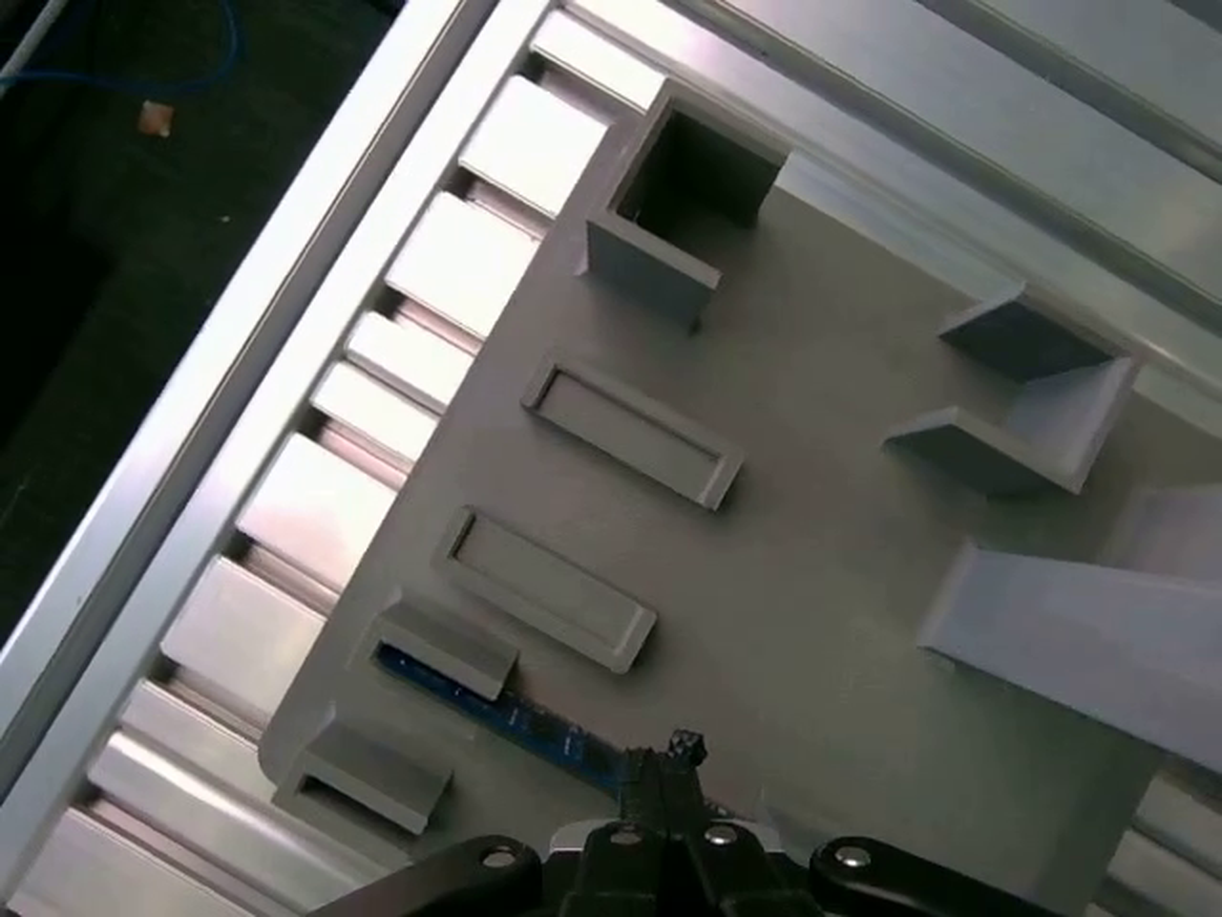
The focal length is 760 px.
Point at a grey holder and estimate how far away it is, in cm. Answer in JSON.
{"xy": [1075, 377], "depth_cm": 18.2}
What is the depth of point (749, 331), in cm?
20.5
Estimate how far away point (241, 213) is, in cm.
101.1
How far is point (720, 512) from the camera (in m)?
0.203
